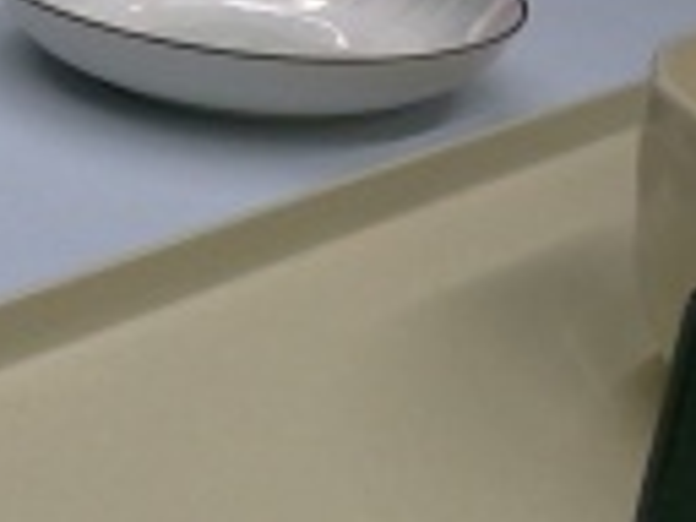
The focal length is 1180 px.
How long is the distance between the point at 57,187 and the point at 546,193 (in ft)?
0.455

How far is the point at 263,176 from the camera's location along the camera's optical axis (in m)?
0.353

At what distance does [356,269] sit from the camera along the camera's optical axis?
300 millimetres

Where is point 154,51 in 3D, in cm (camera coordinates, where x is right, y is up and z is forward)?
(-5.6, 6.0, 34.8)

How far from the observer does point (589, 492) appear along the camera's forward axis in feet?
0.770

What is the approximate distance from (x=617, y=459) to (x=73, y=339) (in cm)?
11.1

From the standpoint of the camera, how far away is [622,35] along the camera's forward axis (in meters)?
0.533

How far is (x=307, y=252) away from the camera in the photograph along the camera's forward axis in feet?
0.994

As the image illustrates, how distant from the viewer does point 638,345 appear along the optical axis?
291 mm

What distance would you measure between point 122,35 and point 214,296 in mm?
108

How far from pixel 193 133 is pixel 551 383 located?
0.154 meters

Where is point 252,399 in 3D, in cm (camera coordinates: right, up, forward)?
(-1.9, -2.8, 24.2)

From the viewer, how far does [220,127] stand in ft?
1.249

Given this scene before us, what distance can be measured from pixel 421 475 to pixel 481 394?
3.6cm

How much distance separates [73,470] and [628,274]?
16.6 centimetres

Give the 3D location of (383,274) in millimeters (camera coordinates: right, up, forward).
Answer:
(7, -4, 301)

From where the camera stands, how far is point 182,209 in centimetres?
32.5

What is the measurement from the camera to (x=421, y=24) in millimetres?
460
